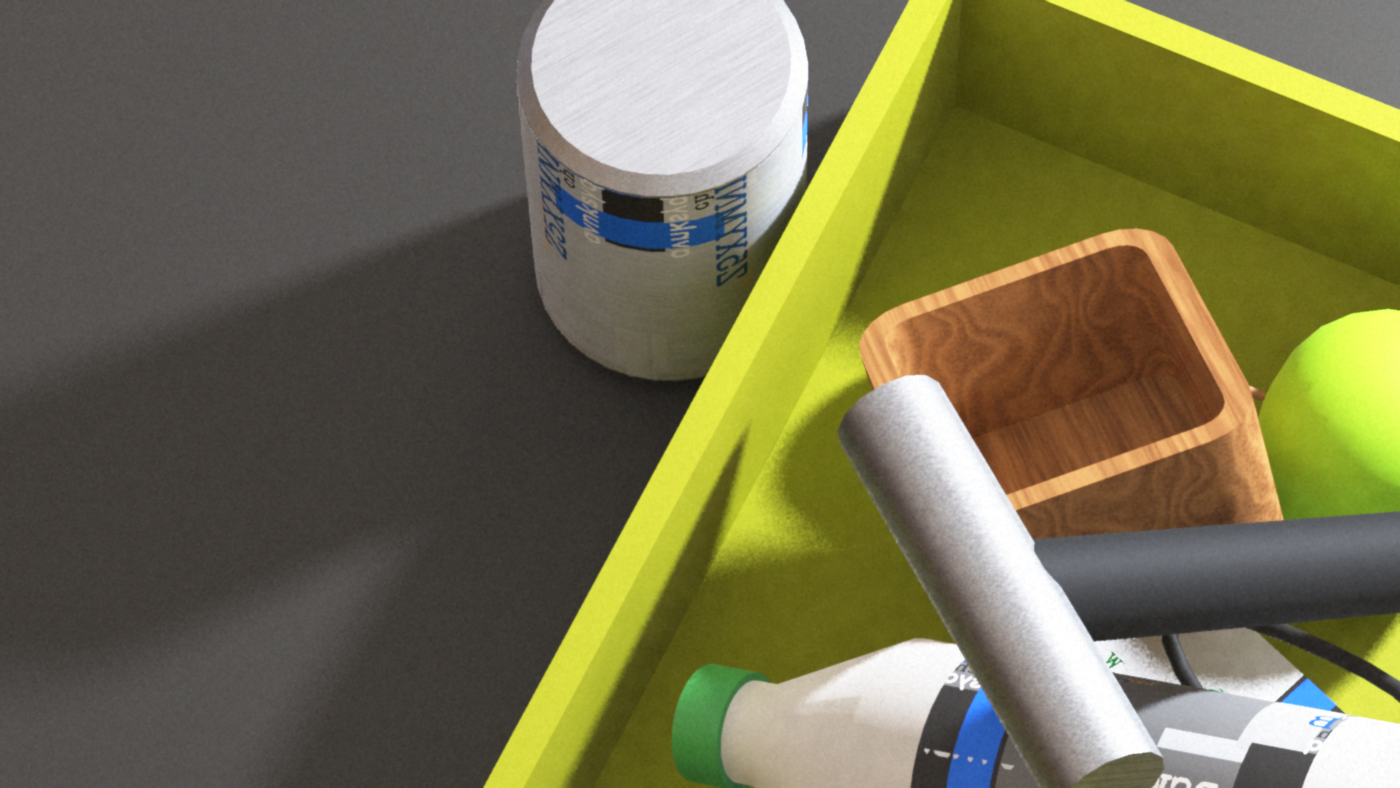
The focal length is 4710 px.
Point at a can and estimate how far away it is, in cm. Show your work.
Location: (659, 169)
Edges: (527, 190), (805, 190)
Size in the image = 805 - 527 = 278 px
Real size ≈ 7.2 cm
Depth = focal length · real size / size in the image = 4710 · 7.2 / 278 = 122.0 cm
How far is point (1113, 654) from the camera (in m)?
1.21
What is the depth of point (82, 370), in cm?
127.9
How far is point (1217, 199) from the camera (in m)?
1.29
